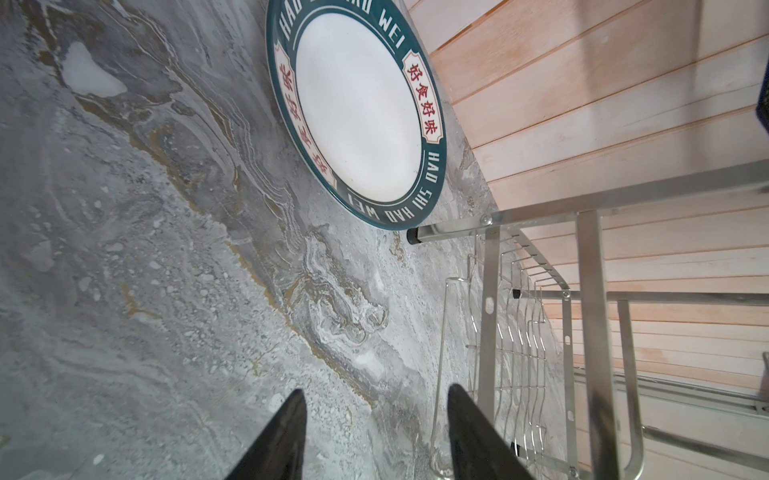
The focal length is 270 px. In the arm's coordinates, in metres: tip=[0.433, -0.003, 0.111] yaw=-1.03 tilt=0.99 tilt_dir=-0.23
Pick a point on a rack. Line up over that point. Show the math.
Rack: pixel (599, 333)
Spot straight below the gripper: (262, 358)
Gap right in the picture ≈ 0.123 m
Gap up in the picture ≈ 0.014 m
Picture right, in the arm's axes = (cos(yaw), sin(yaw)) = (cos(-1.03), sin(-1.03)) = (0.515, -0.857)
Picture up, in the arm's axes = (-sin(yaw), cos(yaw)) = (0.857, 0.515)
Move = gap right × picture right + gap up × picture up = 0.123 × (0.515, -0.857) + 0.014 × (0.857, 0.515) = (0.075, -0.098) m
Goal = tip + move = (0.433, -0.003) + (0.075, -0.098) = (0.508, -0.101) m
Length of the move = √(0.075² + (-0.098)²) = 0.123 m
Lined up already (within 0.02 m)? 0.123 ≥ 0.02, so no
